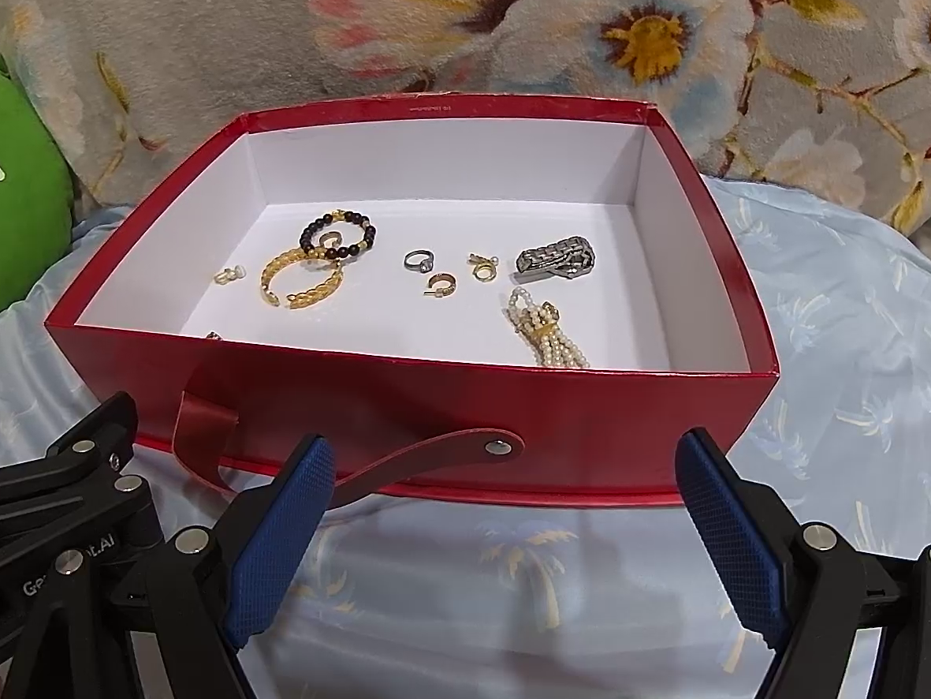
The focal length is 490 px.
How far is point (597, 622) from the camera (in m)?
0.167
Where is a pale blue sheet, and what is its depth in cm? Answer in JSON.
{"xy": [448, 654], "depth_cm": 15.1}
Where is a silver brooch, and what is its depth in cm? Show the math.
Location: (567, 259)
Endpoints: (517, 273), (593, 251)
Size in pixels = sqrt((593 - 517)^2 + (273 - 251)^2) = 79 px
Physical size ≈ 5.2 cm
Depth = focal length * physical size / size in pixels = 490 * 5.2 / 79 = 32.3 cm
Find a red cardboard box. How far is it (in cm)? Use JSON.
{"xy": [426, 394], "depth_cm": 16.0}
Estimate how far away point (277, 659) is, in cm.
14.0
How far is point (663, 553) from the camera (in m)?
0.192
